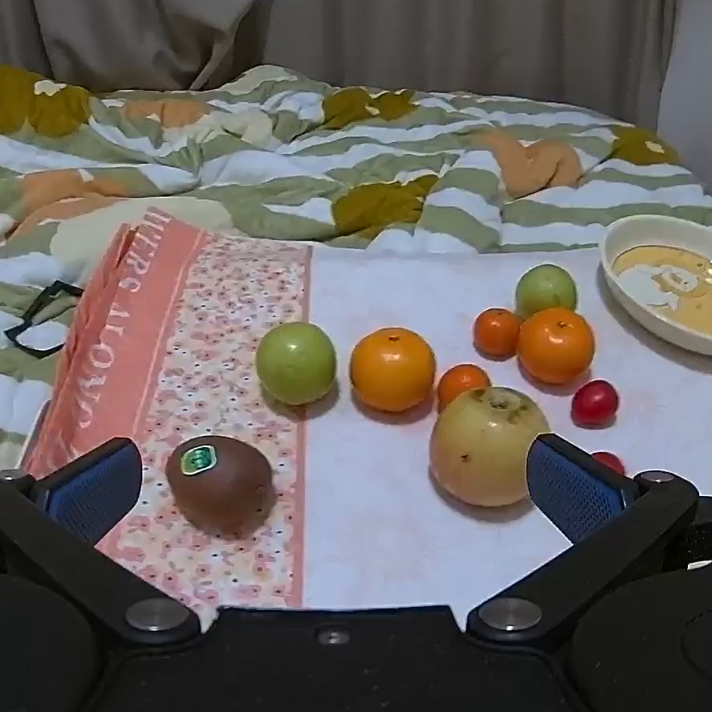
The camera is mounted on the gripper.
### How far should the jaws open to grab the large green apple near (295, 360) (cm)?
Best guess: 5.3 centimetres.

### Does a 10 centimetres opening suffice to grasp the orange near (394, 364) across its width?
yep

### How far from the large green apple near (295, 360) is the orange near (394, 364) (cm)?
~6.4 centimetres

